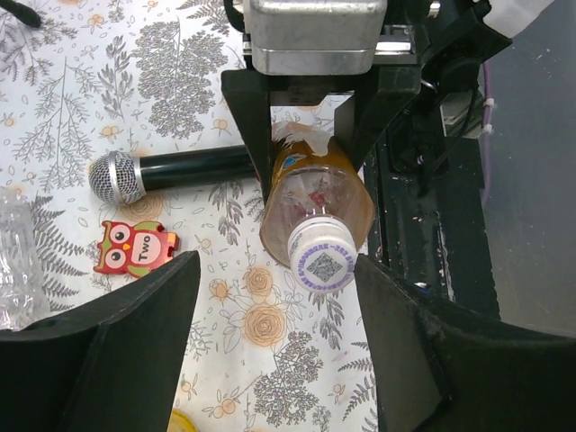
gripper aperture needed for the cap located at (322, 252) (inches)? 1.1 in
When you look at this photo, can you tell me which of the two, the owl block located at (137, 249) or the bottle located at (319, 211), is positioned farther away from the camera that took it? The owl block
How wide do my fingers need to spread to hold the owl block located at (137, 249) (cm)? 6.6 cm
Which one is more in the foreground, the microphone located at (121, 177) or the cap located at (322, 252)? The cap
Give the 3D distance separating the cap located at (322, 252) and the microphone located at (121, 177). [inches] 9.1 in
